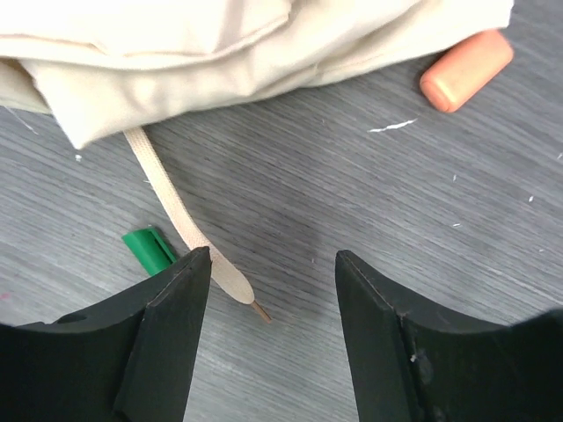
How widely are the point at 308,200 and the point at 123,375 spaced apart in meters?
0.125

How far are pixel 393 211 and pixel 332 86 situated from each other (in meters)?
0.071

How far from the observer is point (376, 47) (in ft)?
0.502

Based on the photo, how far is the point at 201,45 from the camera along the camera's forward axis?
129 millimetres

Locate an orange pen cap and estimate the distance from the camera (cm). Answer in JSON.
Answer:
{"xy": [466, 71], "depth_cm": 16.0}

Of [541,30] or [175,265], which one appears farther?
[541,30]

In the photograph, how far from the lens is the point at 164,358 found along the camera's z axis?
0.297 feet

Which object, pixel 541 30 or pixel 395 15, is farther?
pixel 541 30

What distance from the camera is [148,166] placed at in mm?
169

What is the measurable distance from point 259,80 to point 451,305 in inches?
5.86

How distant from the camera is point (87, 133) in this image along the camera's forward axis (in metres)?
0.138

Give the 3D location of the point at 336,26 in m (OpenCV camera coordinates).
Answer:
(0.024, -0.076, 0.138)

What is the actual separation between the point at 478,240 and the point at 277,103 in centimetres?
12.7

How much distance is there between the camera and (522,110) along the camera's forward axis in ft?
0.590

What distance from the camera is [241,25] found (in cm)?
13.3

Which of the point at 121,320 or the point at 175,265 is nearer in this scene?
the point at 121,320

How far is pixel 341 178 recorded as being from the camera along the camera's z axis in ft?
0.580

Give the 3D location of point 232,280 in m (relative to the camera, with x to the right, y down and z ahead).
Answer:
(-0.022, 0.033, 0.175)
